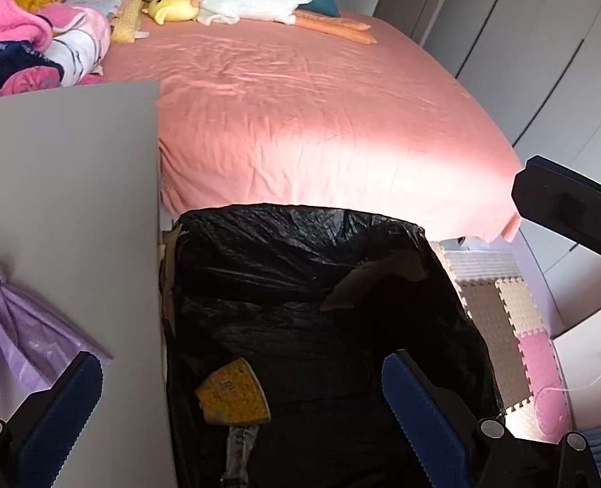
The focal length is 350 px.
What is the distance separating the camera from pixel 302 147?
2.823ft

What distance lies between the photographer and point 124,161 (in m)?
0.256

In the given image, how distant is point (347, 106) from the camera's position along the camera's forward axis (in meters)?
0.995

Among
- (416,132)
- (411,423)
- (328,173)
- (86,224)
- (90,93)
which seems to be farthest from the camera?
(416,132)

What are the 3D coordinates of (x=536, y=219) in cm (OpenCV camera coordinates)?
(7.9, -0.9, 9.5)

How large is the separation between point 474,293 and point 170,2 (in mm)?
1712

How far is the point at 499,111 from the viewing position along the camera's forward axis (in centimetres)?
191.2

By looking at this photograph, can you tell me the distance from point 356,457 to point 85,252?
0.434 metres

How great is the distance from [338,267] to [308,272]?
4.1cm

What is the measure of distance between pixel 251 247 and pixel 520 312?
5.093 ft

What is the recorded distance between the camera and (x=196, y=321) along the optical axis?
1.406ft

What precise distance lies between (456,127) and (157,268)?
1.264 metres

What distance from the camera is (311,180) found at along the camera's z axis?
93.4cm

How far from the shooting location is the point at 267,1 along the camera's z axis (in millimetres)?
1229

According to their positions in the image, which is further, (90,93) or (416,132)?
(416,132)

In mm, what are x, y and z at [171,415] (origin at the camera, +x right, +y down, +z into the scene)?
(-70, 96, 166)

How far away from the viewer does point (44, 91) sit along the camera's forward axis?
0.284 metres

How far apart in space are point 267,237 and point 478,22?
2567 mm

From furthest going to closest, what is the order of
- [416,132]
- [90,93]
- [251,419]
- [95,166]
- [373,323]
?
[416,132] → [373,323] → [251,419] → [90,93] → [95,166]

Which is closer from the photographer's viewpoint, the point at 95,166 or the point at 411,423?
the point at 411,423

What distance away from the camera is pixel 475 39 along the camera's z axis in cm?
193.8

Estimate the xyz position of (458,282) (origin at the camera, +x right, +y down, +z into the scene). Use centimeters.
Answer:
(68.6, 15.4, 136.8)

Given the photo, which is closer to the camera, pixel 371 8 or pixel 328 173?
pixel 328 173
